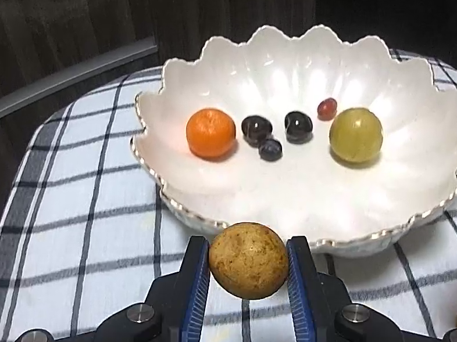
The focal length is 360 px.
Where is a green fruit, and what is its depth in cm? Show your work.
Position in the image: (356, 134)
Edges: (356, 107), (356, 167)
Span in the image = 167 - 107 = 60 px
Real span ~ 5.2 cm
Distance = focal length * real span / span in the image = 360 * 5.2 / 60 = 31.2 cm
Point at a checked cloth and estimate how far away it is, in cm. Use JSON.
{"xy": [89, 214], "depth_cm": 28.6}
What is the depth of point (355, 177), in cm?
29.9
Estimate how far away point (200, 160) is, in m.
0.32
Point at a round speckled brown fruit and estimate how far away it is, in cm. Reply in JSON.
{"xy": [247, 258], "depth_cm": 10.7}
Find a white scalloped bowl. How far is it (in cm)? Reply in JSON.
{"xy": [419, 85], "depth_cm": 32.2}
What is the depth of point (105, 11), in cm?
59.7
